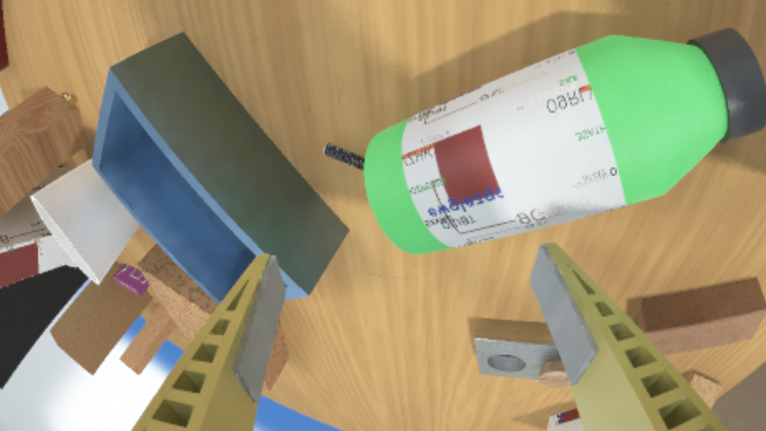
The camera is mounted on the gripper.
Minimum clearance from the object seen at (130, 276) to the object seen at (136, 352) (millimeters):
86 mm
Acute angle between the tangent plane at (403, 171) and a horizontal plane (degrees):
42°
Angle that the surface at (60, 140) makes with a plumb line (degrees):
0°
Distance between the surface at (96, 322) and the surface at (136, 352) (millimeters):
84 mm
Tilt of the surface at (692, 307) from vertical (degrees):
0°
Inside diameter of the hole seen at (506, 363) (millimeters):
25 mm
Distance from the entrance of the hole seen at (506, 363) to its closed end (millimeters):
11 mm
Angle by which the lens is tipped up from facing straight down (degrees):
47°
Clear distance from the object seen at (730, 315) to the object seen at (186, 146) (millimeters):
162 mm
